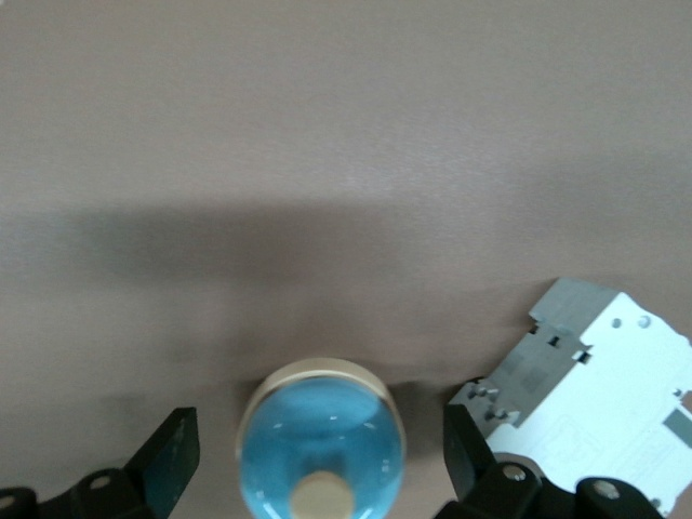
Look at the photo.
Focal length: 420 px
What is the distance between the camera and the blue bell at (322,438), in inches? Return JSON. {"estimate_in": 5.2}
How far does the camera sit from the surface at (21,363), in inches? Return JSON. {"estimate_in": 6.2}
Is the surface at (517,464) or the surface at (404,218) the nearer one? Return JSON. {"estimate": "surface at (517,464)"}
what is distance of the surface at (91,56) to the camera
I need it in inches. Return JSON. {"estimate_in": 5.7}
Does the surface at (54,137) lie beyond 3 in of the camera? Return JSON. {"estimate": true}
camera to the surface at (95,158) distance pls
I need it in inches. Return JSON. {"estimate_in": 5.9}
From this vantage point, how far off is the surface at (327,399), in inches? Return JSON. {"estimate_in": 5.5}
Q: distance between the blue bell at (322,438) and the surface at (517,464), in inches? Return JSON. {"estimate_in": 2.3}
